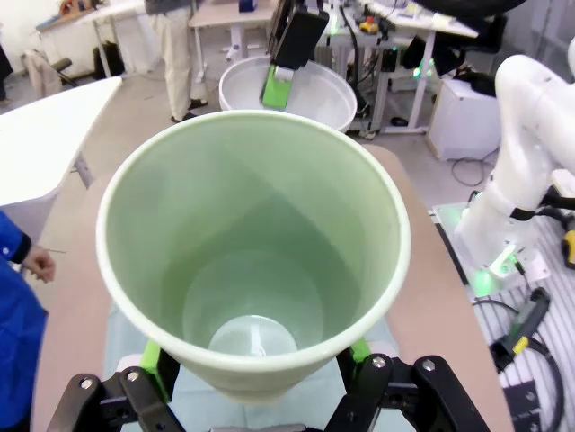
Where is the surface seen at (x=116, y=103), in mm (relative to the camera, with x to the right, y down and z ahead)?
(-1492, -1089, 2578)

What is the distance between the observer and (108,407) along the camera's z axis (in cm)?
8.7

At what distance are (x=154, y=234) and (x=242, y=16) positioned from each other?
1799 millimetres

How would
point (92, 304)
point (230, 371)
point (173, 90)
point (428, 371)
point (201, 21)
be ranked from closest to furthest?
point (230, 371), point (428, 371), point (92, 304), point (201, 21), point (173, 90)

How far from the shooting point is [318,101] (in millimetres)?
289

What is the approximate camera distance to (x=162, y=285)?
0.415 ft

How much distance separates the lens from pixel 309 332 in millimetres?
175

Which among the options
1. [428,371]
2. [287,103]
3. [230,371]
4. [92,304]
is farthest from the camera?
[92,304]

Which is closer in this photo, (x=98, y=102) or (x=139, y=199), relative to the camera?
(x=139, y=199)

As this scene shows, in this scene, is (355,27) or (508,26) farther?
(508,26)

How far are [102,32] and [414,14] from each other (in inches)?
111.15

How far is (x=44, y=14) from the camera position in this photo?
2631mm

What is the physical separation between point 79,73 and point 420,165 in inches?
139.03

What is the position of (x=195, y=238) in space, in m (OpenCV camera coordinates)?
(-0.038, 0.006, 0.144)

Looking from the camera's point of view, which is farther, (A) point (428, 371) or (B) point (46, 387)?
(B) point (46, 387)

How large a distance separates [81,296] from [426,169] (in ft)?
6.540

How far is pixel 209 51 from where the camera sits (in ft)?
9.960

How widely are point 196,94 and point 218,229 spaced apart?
2.560m

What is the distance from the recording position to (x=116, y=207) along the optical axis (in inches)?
3.60

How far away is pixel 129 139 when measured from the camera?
2.168 metres

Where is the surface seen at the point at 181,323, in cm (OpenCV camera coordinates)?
(-4.7, 4.8, 14.7)

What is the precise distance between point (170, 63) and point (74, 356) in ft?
6.723

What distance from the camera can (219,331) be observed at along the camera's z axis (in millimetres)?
189
